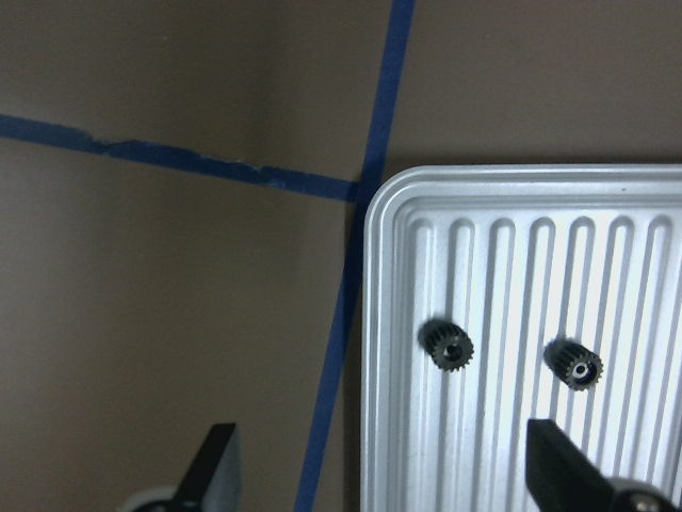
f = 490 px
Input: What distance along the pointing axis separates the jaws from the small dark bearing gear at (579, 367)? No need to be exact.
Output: About 9 cm along the axis.
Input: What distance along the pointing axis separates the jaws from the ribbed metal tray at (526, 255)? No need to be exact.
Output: About 9 cm along the axis.
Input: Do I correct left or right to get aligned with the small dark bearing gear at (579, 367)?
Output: Right.
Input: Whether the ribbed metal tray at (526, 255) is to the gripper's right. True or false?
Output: True.
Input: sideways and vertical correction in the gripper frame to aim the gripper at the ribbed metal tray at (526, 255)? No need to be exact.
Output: The gripper should go 8 cm to the right and 5 cm up.
